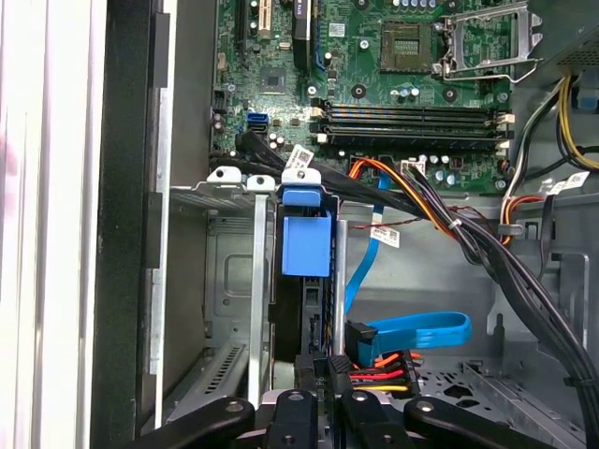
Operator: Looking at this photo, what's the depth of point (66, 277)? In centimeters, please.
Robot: 33.0 centimeters
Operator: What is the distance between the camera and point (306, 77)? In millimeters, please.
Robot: 309 millimeters
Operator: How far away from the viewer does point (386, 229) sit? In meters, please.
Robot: 0.264 meters
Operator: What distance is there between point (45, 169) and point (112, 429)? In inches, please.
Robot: 10.8 inches
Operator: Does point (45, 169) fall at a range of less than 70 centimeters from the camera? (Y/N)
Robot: Y
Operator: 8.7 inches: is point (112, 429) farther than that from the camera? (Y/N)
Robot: N
